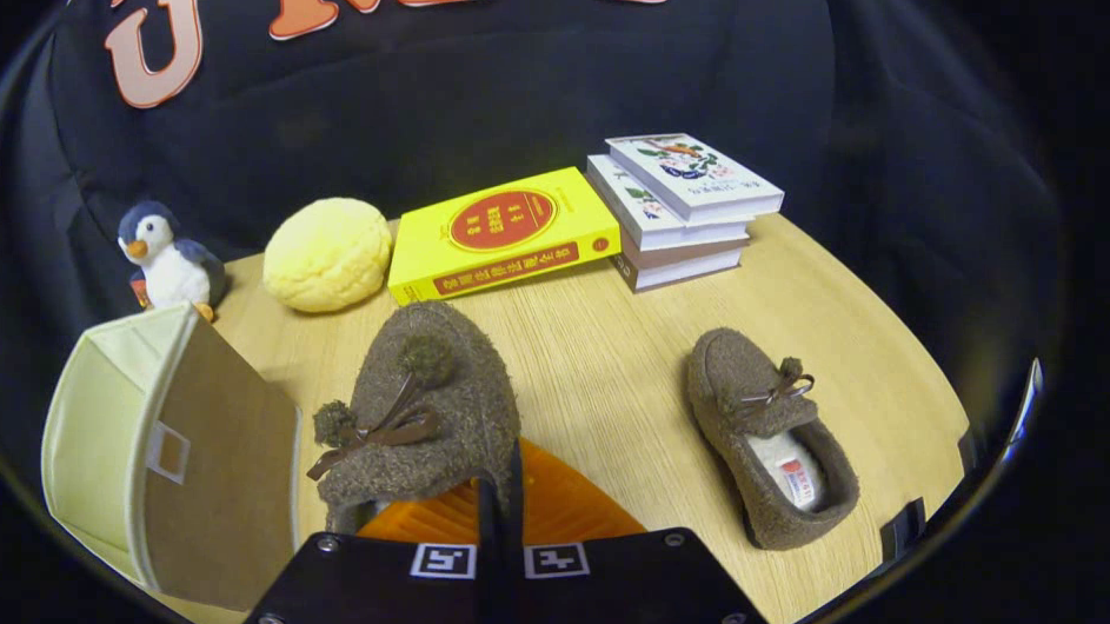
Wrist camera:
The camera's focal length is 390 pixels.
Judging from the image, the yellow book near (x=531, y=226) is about 0.266 meters long.
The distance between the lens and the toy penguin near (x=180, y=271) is 0.415 meters.
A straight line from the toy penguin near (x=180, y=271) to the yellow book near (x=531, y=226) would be 0.504 meters long.
